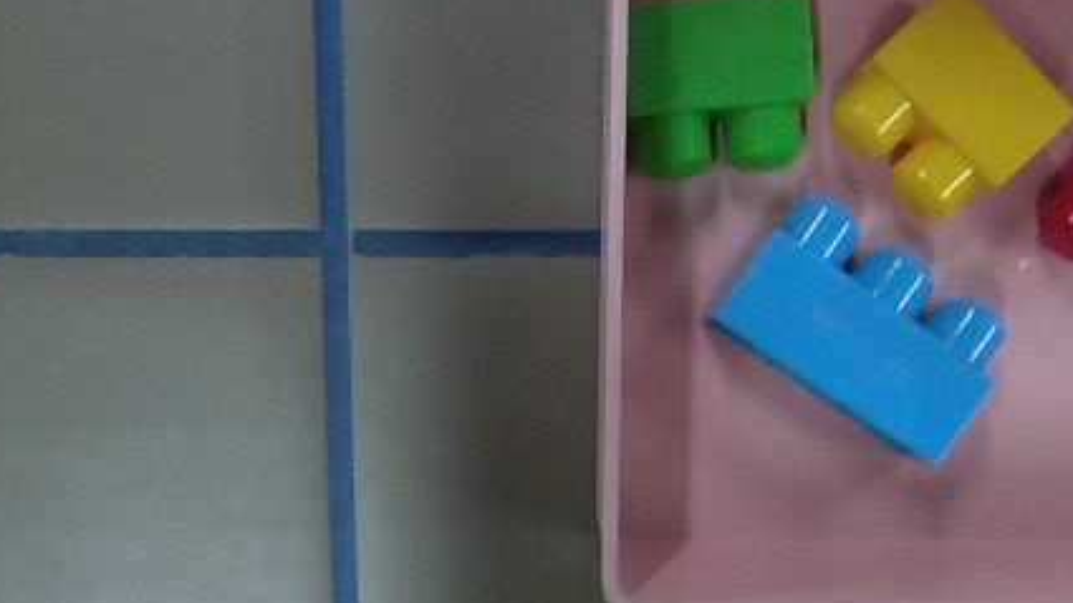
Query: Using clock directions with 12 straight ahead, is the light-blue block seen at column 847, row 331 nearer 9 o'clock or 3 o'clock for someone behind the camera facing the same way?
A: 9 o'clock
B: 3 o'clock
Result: B
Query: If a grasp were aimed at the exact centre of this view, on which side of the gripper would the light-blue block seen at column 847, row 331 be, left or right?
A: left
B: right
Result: B
